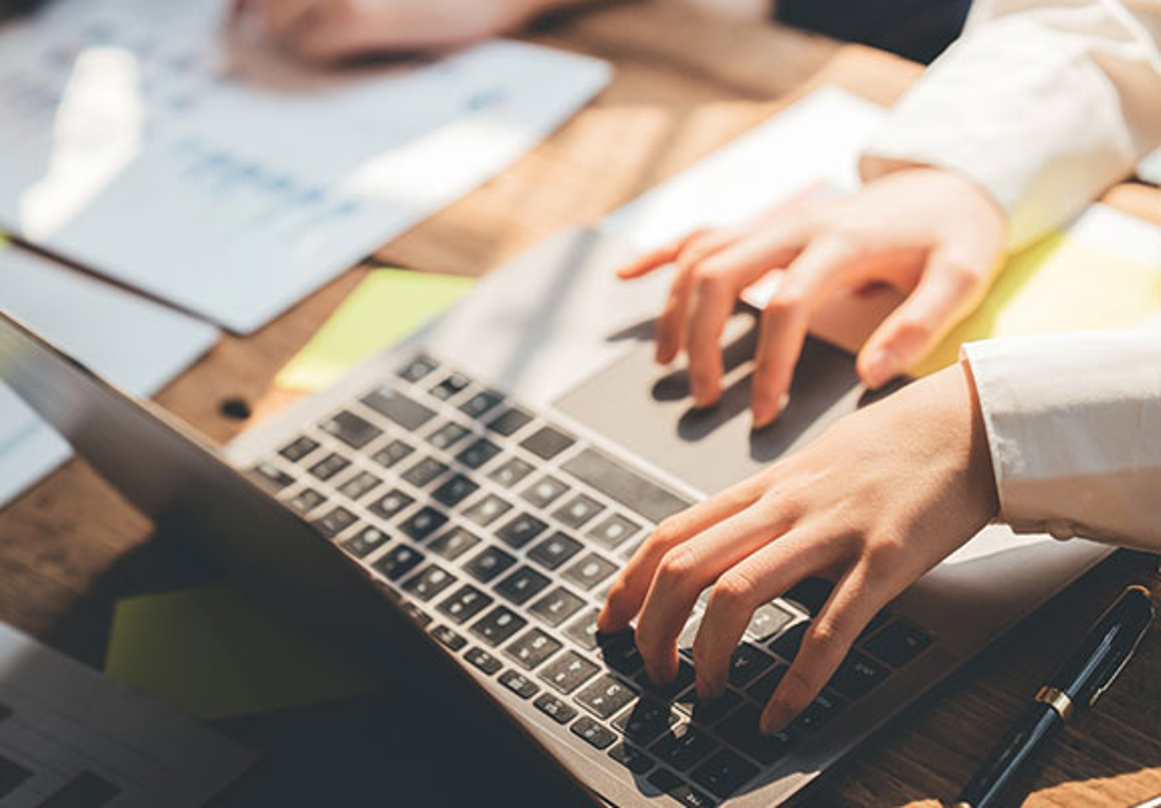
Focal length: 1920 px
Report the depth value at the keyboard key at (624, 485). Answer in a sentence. The distance between the camera and the keyboard key at (624, 485) comes out to 78.5 centimetres.
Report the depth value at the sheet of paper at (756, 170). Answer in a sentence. The distance between the camera and the sheet of paper at (756, 170) comes out to 98.9 centimetres.
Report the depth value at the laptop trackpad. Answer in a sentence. The distance between the camera and the laptop trackpad comes out to 80.8 centimetres.
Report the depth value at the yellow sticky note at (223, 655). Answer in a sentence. The distance between the camera and the yellow sticky note at (223, 655) comes out to 75.6 centimetres.
